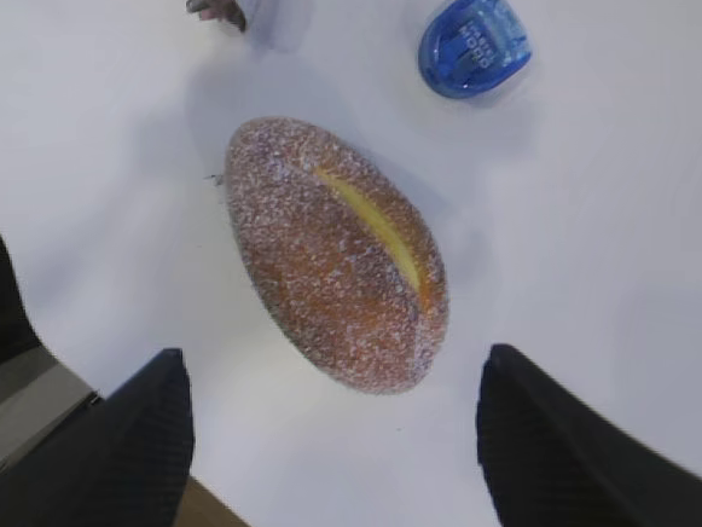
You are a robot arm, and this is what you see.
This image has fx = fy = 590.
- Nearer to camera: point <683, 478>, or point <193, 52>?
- point <683, 478>
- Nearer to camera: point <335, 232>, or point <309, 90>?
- point <335, 232>
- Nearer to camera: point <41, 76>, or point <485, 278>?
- point <41, 76>
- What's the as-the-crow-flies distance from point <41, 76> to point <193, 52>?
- about 58 millimeters
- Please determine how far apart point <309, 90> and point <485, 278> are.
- about 109 millimeters
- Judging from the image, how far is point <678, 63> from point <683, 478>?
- about 234 millimeters
